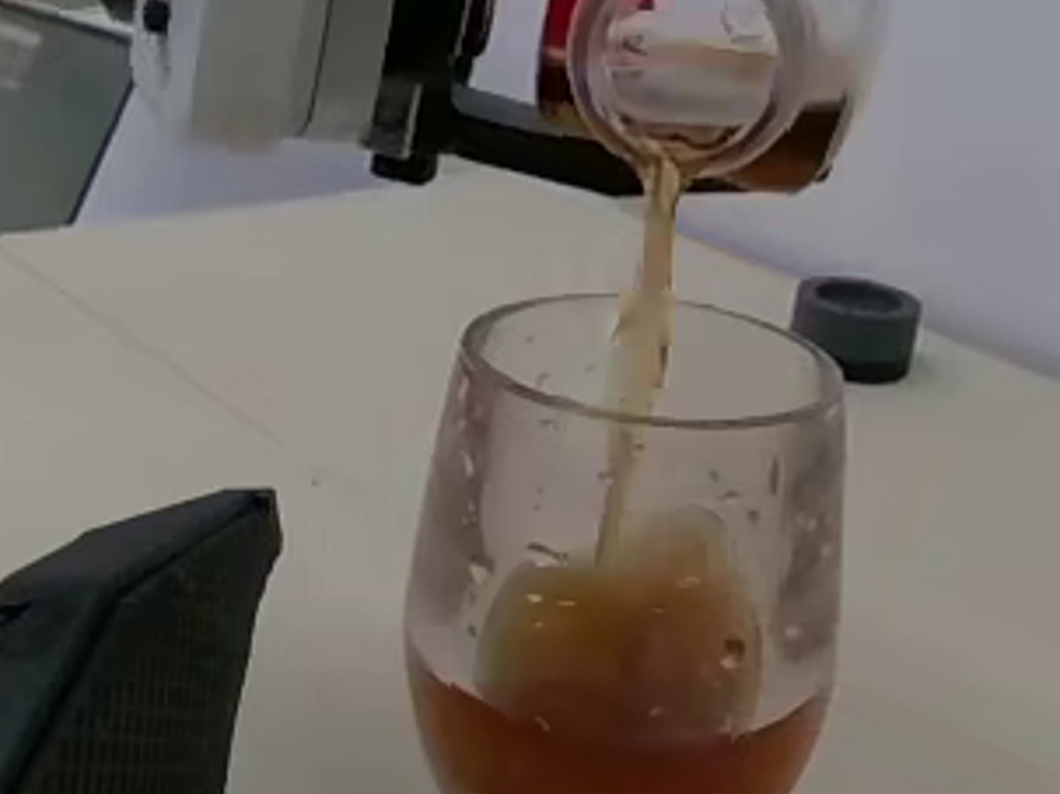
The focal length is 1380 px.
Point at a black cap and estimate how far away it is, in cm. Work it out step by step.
Position in the image: (865, 323)
Edges: (791, 315), (914, 342)
Span in the image = sqrt((914 - 791)^2 + (342 - 315)^2) = 126 px
Real span: about 6.2 cm
Distance = focal length * real span / span in the image = 1380 * 6.2 / 126 = 67.9 cm
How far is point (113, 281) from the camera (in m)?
0.694
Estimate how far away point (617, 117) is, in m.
0.229
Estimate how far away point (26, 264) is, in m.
0.700
